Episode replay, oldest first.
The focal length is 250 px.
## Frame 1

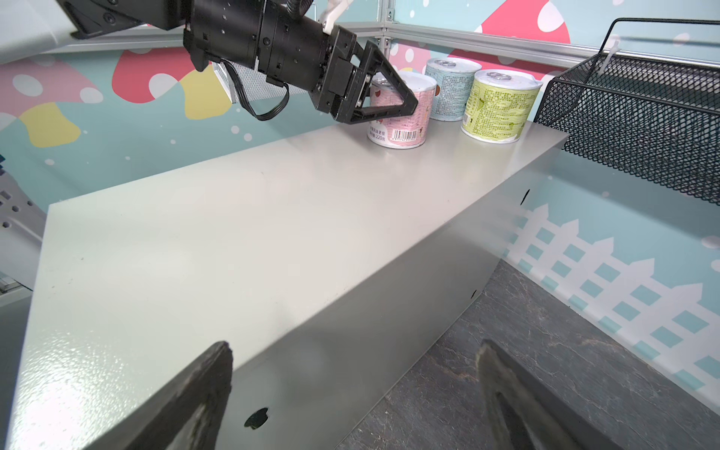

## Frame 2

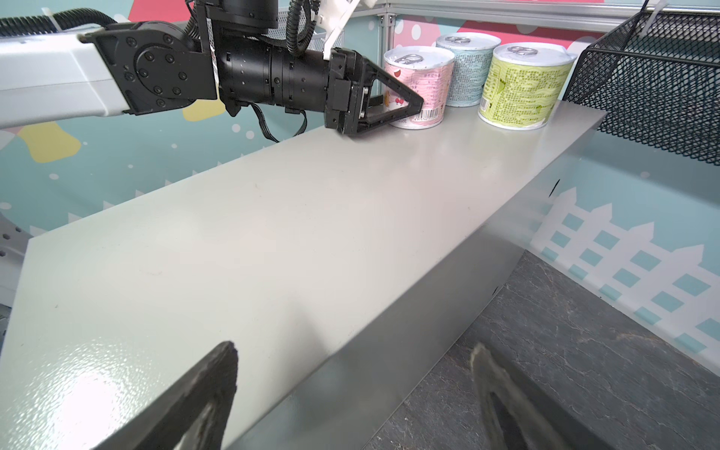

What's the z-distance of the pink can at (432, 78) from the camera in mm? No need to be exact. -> 251mm
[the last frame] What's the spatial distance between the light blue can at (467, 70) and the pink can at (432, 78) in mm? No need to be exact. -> 80mm
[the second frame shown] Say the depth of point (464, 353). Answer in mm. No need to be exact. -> 446mm
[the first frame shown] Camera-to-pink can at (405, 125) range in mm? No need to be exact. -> 282mm
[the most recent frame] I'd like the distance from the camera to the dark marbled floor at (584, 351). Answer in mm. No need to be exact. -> 441mm
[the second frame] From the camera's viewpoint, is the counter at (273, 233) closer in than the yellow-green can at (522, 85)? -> yes
